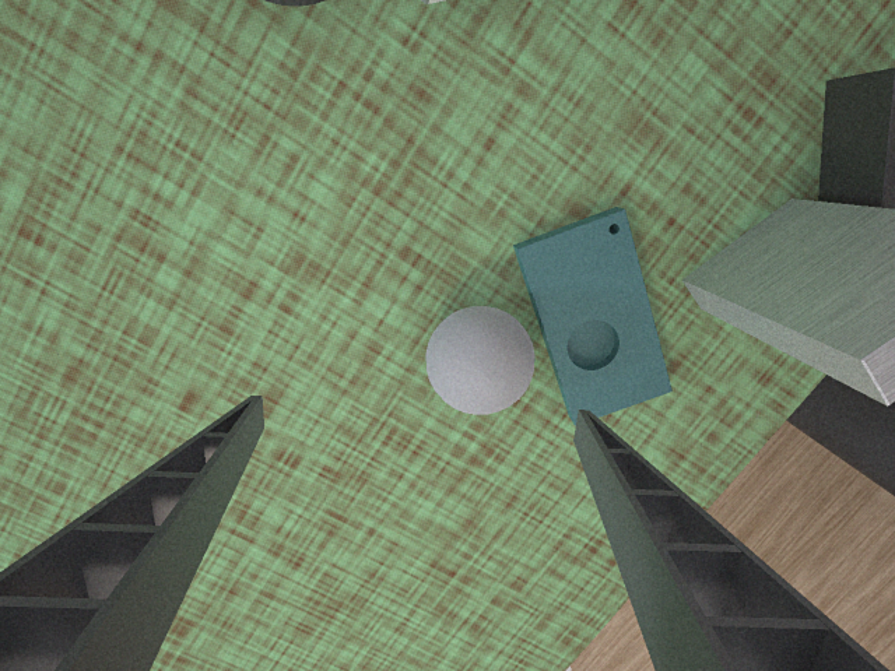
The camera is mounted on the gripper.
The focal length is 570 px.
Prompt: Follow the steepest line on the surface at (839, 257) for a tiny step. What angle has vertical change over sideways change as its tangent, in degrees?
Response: 90

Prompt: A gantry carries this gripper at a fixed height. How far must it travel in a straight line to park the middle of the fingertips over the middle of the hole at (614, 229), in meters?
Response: 0.12

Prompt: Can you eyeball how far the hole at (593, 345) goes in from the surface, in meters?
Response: 0.01

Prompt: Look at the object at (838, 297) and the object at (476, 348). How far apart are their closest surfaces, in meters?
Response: 0.11

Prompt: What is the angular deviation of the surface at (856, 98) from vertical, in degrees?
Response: 0

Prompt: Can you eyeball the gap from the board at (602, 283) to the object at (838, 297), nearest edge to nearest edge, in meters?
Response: 0.03

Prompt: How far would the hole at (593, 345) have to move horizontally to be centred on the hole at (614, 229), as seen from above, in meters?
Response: 0.08

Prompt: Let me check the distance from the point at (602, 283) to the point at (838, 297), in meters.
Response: 0.13

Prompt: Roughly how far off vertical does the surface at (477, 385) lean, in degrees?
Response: 80

